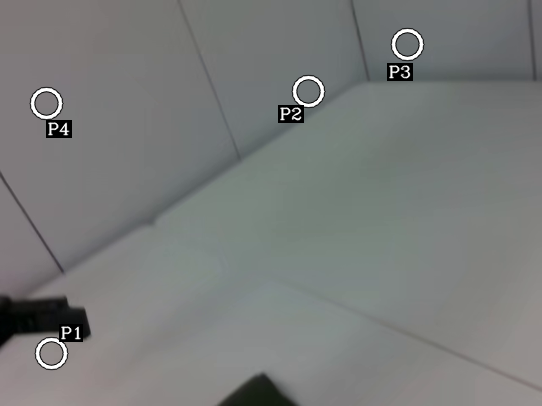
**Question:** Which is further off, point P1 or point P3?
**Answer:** point P3

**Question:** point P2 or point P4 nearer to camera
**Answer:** point P4

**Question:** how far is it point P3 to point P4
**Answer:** around 0.684 metres

